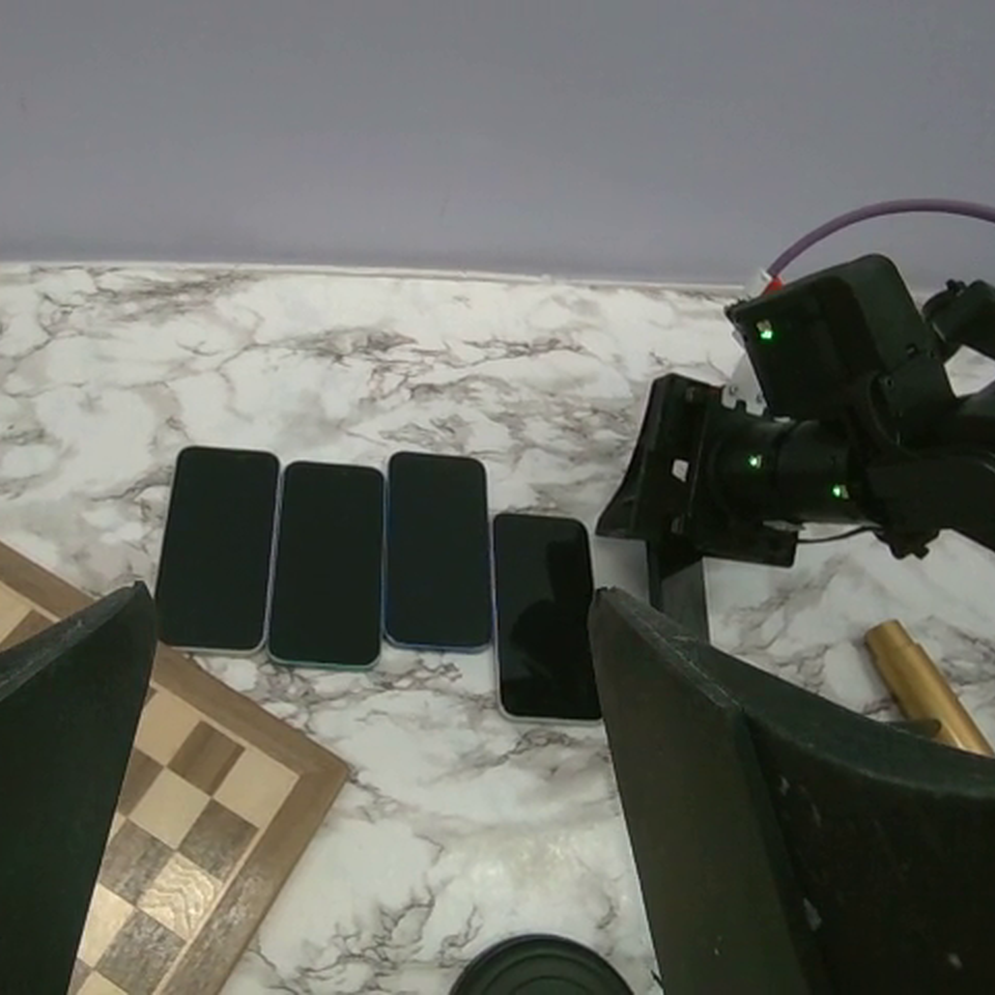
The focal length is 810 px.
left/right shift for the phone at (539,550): right: 9.9 cm
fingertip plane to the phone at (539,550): 25.5 cm
